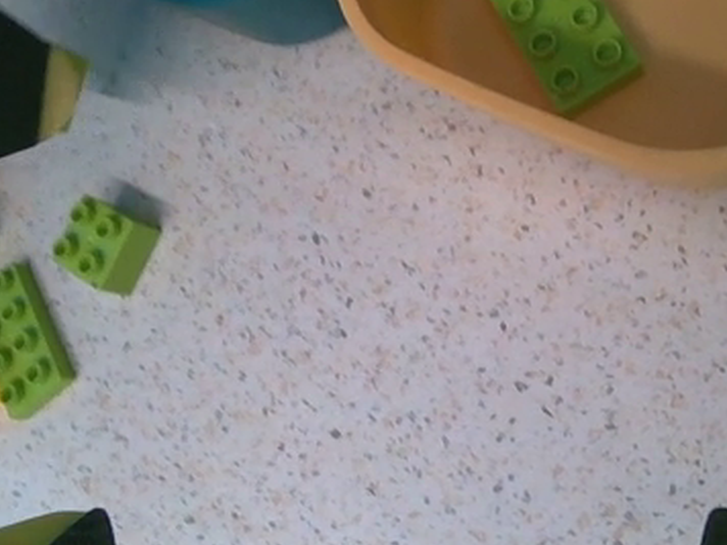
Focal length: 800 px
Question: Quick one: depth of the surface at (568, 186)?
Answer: 27.4 centimeters.

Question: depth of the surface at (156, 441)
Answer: It's 32.6 centimeters away.

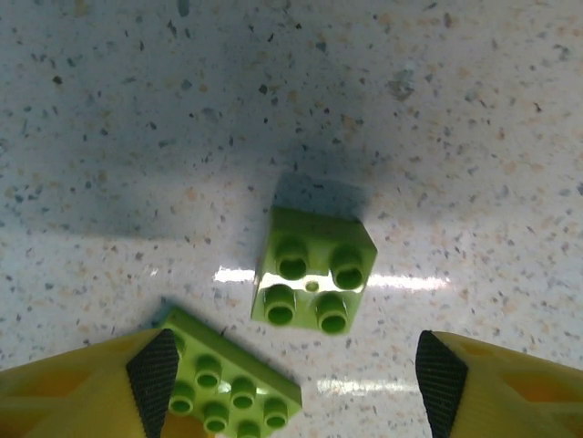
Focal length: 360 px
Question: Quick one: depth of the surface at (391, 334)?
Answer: 13.7 centimeters.

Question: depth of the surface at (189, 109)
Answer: It's 10.2 centimeters away.

